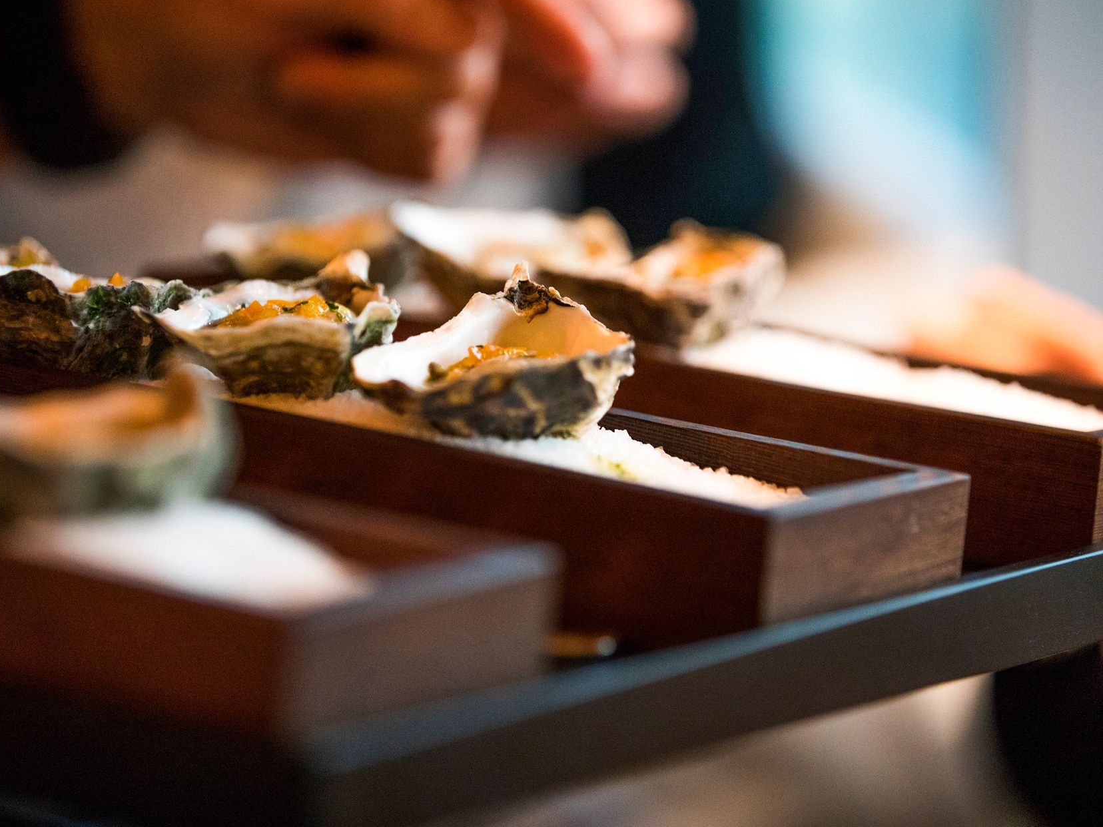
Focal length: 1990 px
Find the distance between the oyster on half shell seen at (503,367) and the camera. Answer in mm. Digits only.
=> 523
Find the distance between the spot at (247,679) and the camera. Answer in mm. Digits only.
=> 410
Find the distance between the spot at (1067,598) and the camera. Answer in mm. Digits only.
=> 557
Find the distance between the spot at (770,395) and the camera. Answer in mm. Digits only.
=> 642
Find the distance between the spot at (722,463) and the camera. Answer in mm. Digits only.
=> 552
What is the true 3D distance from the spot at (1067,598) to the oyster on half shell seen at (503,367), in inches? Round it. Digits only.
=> 7
